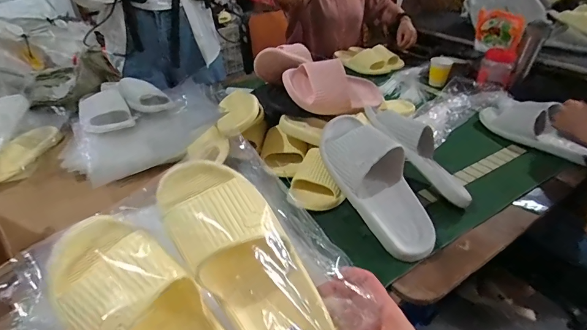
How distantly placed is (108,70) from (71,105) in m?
0.173

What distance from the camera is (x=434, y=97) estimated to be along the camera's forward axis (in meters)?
1.171

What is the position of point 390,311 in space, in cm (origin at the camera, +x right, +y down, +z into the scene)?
(9.7, 14.5, 35.2)

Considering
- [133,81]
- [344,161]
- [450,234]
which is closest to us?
[344,161]

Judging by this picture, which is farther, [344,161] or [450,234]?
[450,234]

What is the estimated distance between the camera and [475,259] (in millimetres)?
579

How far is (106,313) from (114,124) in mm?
636

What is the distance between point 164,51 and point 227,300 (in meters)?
0.967

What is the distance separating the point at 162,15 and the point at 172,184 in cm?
84.0

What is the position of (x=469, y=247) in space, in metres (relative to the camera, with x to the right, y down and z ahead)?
(0.296, 0.139, 0.596)

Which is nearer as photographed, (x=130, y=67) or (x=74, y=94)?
(x=74, y=94)

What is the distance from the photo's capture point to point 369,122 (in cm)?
73.5

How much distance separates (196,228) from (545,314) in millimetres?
1343

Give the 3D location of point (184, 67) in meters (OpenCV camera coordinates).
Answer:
(-0.354, -0.318, 1.150)

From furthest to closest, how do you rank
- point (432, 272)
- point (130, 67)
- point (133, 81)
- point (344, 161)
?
point (130, 67)
point (133, 81)
point (344, 161)
point (432, 272)

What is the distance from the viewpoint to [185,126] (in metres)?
0.819

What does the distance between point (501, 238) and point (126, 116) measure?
854 mm

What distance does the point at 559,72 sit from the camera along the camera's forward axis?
3.902ft

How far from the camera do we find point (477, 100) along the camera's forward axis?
1.112 metres

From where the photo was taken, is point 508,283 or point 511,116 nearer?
point 511,116

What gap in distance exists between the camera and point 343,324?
0.363m

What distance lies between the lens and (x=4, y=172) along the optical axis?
2.468 feet

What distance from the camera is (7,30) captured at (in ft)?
6.536
